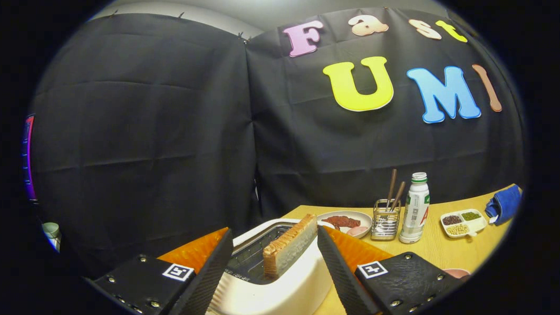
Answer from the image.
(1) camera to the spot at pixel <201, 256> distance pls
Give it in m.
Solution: ~0.085 metres.
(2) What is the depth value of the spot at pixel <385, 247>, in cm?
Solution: ~29.7 centimetres.
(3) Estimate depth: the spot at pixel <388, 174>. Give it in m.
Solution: ~0.566 metres.
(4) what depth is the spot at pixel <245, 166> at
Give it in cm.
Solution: ~81.3 centimetres.
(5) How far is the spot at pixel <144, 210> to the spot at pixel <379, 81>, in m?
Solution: ~1.074 metres.
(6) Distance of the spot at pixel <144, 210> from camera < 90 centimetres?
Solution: Yep.
